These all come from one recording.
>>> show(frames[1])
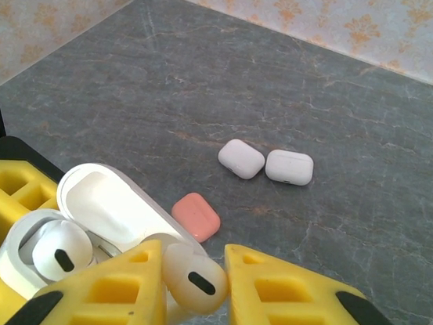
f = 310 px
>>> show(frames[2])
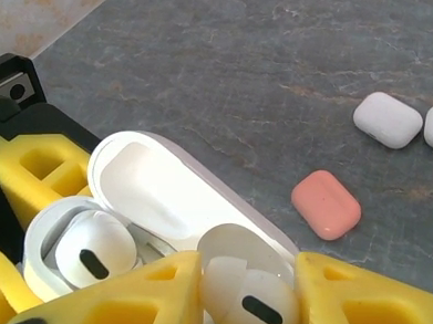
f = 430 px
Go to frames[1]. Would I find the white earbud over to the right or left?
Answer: left
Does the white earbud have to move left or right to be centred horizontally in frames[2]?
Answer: right
